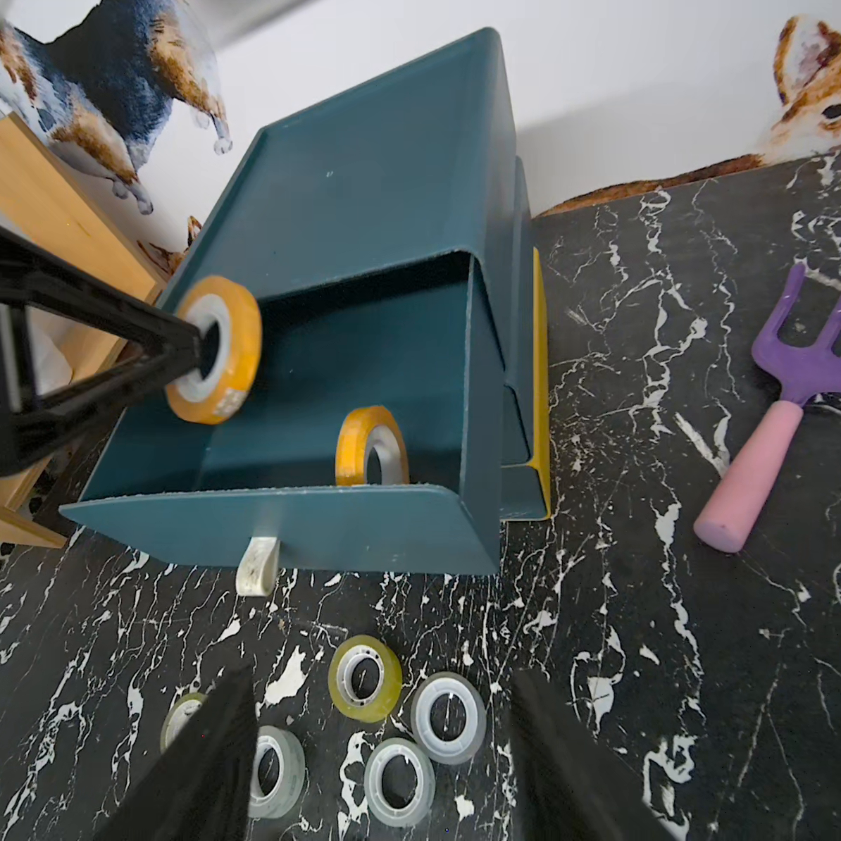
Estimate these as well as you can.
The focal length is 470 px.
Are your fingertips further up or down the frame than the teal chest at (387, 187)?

down

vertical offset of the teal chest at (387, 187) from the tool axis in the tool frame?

8.1 centimeters up

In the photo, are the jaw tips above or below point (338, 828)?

above

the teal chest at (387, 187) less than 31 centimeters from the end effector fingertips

yep

